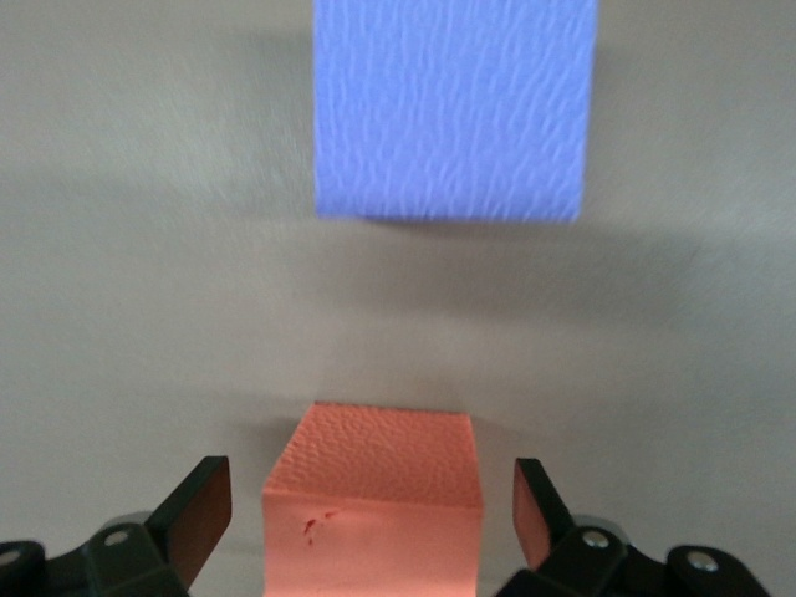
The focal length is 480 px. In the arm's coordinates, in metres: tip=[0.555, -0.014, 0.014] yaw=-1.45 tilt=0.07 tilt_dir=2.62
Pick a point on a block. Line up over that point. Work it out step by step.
Block: at (374, 504)
Going straight down, the gripper lands at: (371, 486)
Error right in the picture ~ 0.005 m
Error up in the picture ~ 0.019 m (measured in the arm's xy plane; from this camera angle, the point appears below the landing spot)
Picture right, in the arm's axes = (cos(yaw), sin(yaw)) = (cos(-1.45), sin(-1.45)) = (0.121, -0.993)
Picture up, in the arm's axes = (-sin(yaw), cos(yaw)) = (0.993, 0.121)
Move = error right * picture right + error up * picture up = 0.005 * (0.121, -0.993) + 0.019 * (0.993, 0.121) = (0.019, -0.003) m
Goal = tip + move = (0.555, -0.014) + (0.019, -0.003) = (0.574, -0.017) m
Distance to move = sqrt(0.019**2 + (-0.003)**2) = 0.019 m
Lined up before the move (within 0.02 m)? 0.019 < 0.02, so yes
